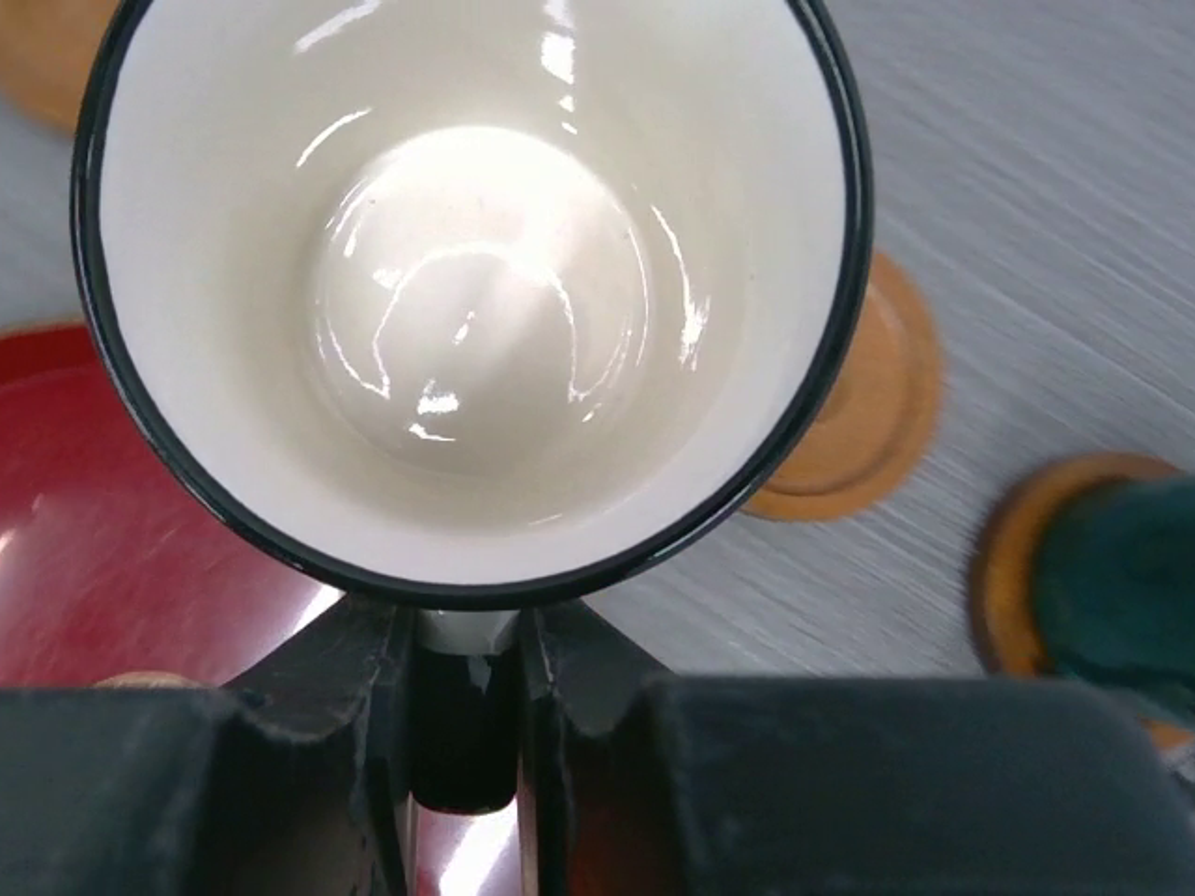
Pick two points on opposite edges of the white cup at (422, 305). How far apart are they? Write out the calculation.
True size ≈ 8.6 cm
Opposite edges: (86, 305), (857, 305)
Size in pixels = 857 - 86 = 771 px
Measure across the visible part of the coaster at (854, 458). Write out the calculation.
True size ≈ 9.2 cm
Opposite edges: (813, 520), (925, 302)
Size in pixels = √((925 - 813)² + (520 - 302)²) = 245 px
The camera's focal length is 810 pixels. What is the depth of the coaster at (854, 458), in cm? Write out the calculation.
Distance from the camera = focal length · true size / size in pixels = 810 · 9.2 / 245 = 30.4 cm
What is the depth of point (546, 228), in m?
0.117
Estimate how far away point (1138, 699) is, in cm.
25.5
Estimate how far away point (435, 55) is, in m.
0.107
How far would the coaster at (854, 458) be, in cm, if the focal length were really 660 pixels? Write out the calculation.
Distance from the camera = focal length · true size / size in pixels = 660 · 9.2 / 245 = 24.8 cm
